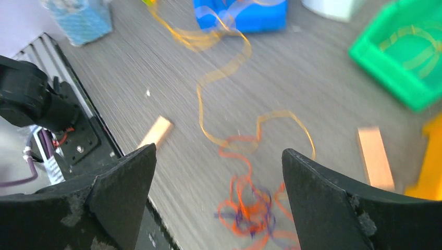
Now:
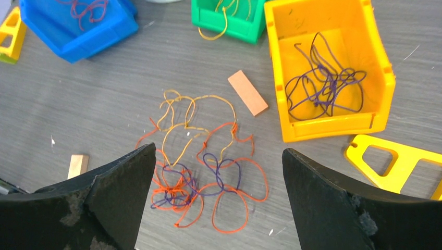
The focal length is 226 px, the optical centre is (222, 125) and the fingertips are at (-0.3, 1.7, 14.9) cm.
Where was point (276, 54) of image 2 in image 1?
out of view
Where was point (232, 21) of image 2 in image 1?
[401, 73]
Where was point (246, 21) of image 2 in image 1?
[421, 83]
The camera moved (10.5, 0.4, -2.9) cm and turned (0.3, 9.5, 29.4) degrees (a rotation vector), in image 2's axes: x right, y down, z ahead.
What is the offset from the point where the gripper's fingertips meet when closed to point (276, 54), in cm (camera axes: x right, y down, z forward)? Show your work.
Same point in image 1: out of view, so can't triangulate
Depth: about 27.2 cm
Right of the camera = (x - centre x) * depth / focal length = (276 - 222) * 27.2 / 226 = 6.5 cm
Down from the camera = (y - centre y) * depth / focal length = (54 - 125) * 27.2 / 226 = -8.5 cm
Offset = (right, down, depth) - fingertips = (6.5, -8.5, 27.2) - (-0.3, 1.7, 14.9) = (6.8, -10.2, 12.3) cm
Between the fingers? no
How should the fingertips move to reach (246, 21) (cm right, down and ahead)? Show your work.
Same point in image 1: (421, 83)
Lens distortion: small
Corrected for the turn = (421, 83) rotated by (-0.3, -9.5, -29.4) degrees = (325, 15)
Parallax in x = 325 - 246 = 79 px
Pixels from centre = 325 - 222 = 103 px
Depth = (focal length * move right - pixels from centre * move ahead) / parallax = (226 * 10.5 - 103 * (-2.9)) / 79 = (2373 - (-298.7)) / 79 = 2671.7 / 79 = 33.8 cm
Right of the camera = (x - centre x) * depth / focal length = (246 - 222) * 33.8 / 226 = 3.6 cm
Down from the camera = (y - centre y) * depth / focal length = (21 - 125) * 33.8 / 226 = -15.6 cm
Offset = (right, down, depth) - fingertips = (3.6, -15.6, 33.8) - (-0.3, 1.7, 14.9) = (3.9, -17.3, 18.9) cm
Between the fingers? no
